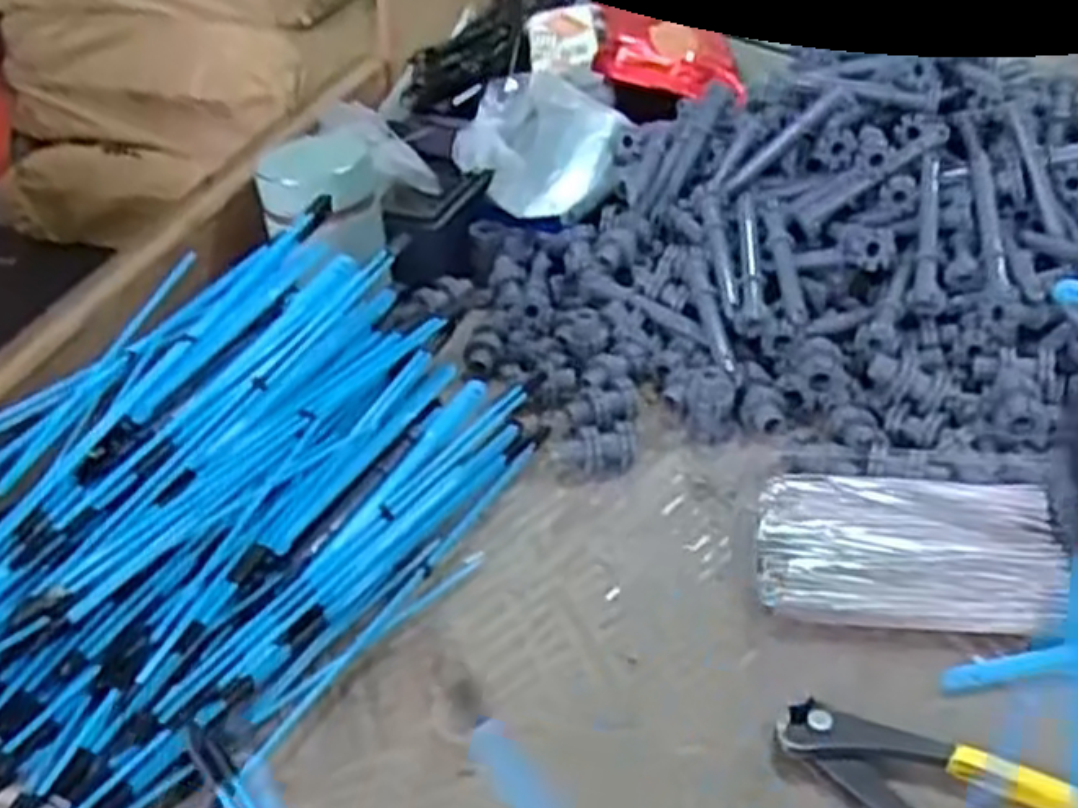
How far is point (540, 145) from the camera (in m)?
0.69
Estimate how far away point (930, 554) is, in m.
0.48
